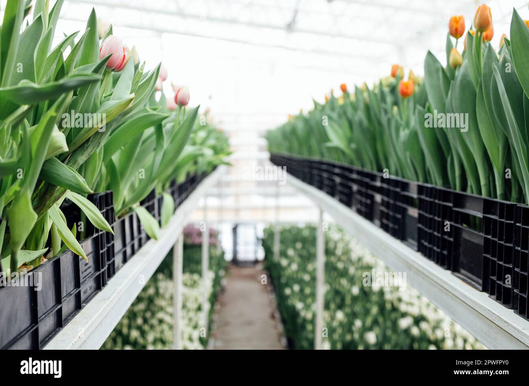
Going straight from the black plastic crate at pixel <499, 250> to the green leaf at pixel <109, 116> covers 28.7 in.
